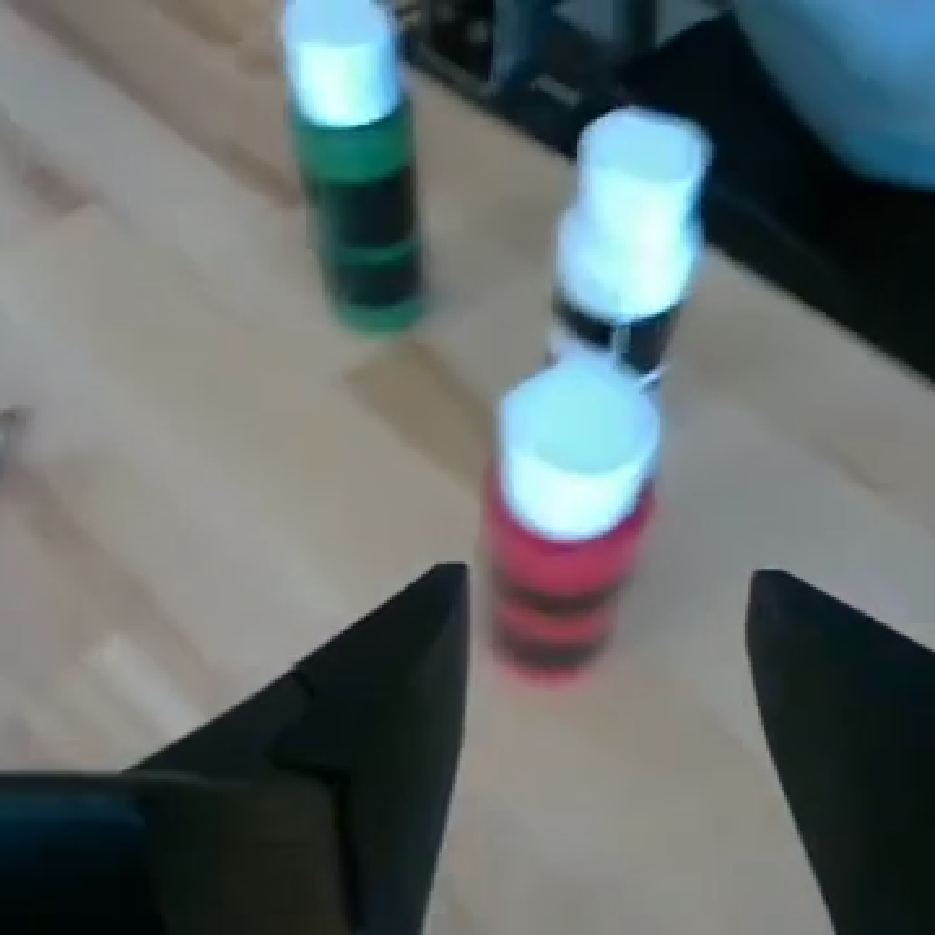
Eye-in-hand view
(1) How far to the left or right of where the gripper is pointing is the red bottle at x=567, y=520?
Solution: left 0.5 cm
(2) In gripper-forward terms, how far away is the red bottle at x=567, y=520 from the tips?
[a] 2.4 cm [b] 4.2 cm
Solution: [b] 4.2 cm
